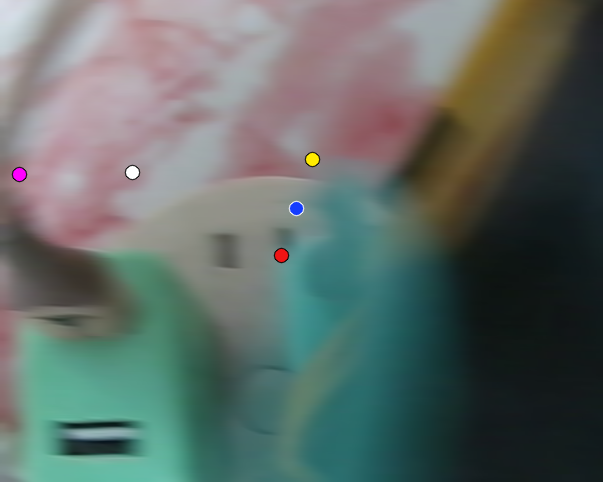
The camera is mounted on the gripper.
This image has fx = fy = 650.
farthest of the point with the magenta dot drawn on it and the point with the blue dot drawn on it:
The point with the magenta dot drawn on it
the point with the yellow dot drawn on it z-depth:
181 mm
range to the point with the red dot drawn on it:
140 mm
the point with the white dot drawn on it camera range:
182 mm
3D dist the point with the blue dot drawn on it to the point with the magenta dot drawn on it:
95 mm
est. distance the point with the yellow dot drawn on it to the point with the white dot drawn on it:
52 mm
